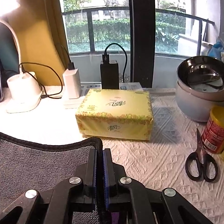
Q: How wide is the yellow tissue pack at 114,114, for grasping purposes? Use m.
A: 0.119 m
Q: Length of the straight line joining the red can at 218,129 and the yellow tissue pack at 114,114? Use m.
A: 0.169 m
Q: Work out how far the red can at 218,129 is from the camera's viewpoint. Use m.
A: 0.159 m
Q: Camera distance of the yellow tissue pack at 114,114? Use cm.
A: 21.2 cm
